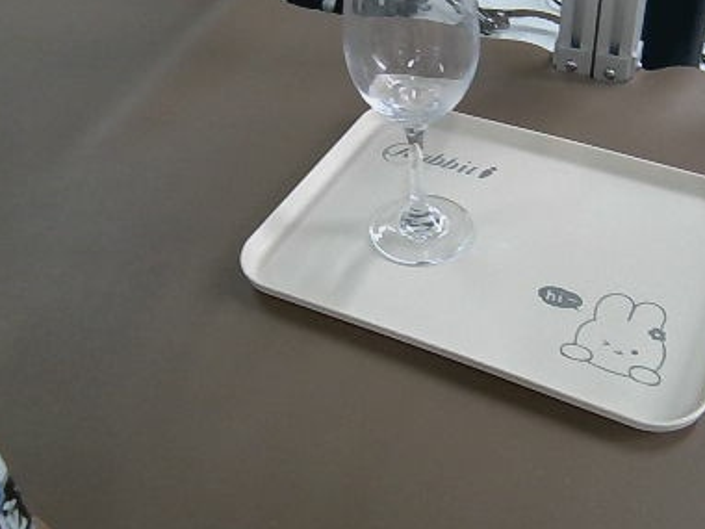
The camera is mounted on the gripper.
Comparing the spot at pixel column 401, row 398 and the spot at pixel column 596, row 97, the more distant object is the spot at pixel column 596, row 97.
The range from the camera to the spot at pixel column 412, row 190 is 22 in.
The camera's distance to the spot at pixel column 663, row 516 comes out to 17 in.
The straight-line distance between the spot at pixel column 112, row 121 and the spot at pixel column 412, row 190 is 11 in.
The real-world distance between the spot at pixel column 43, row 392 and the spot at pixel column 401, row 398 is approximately 8 in.
